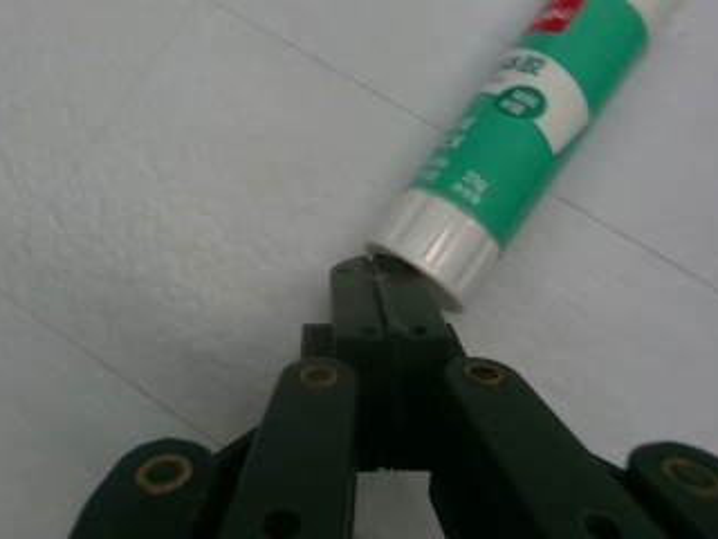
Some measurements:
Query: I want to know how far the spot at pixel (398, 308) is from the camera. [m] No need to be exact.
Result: 0.08
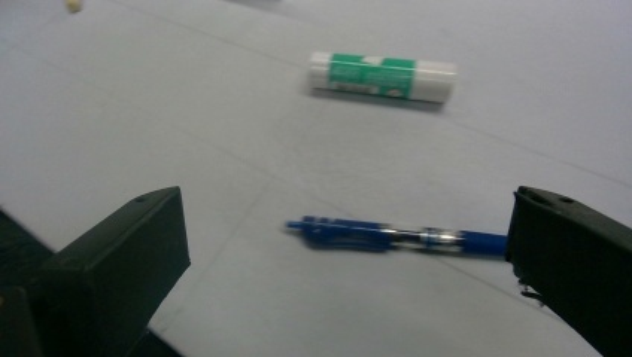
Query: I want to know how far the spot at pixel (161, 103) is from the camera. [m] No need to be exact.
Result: 0.25
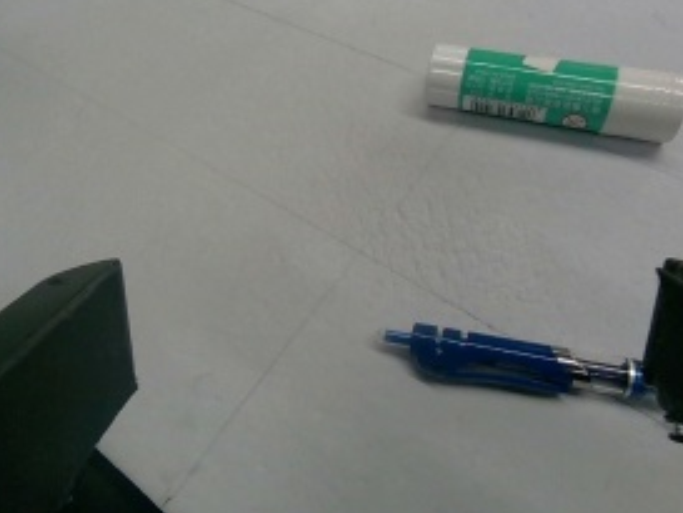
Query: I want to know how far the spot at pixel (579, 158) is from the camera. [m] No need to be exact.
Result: 0.22
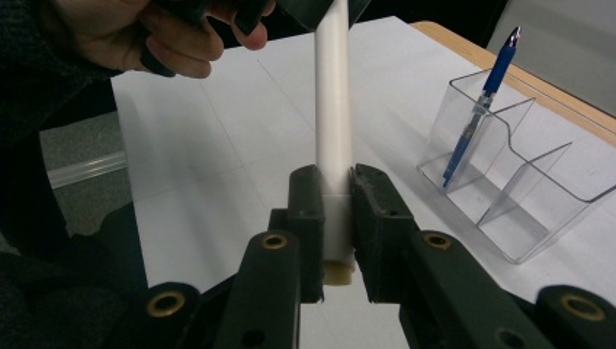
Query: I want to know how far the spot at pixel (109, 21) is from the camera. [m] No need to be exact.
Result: 0.17
